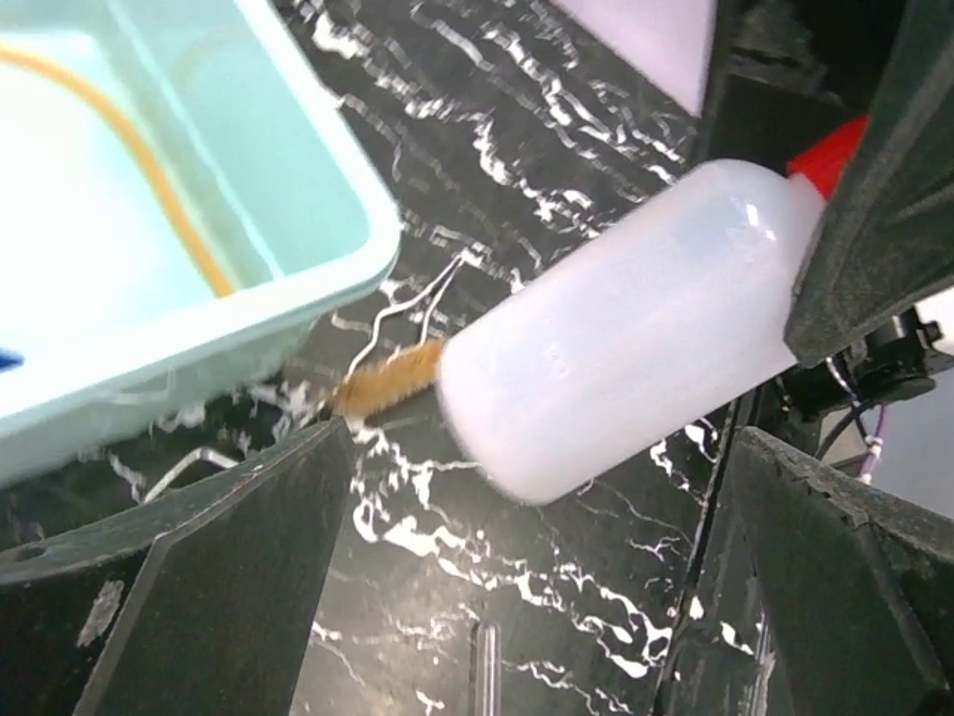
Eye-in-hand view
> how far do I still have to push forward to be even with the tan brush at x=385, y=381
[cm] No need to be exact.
Approx. 14 cm.
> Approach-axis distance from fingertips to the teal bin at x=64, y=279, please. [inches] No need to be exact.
Close to 6 in.
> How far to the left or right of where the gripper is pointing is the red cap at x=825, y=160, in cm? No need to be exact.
Estimate: 7 cm right.
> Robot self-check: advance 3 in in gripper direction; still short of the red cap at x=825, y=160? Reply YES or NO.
NO
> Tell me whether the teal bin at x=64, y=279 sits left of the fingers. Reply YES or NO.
YES
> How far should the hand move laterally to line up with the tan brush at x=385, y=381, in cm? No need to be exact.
Just about 9 cm left.
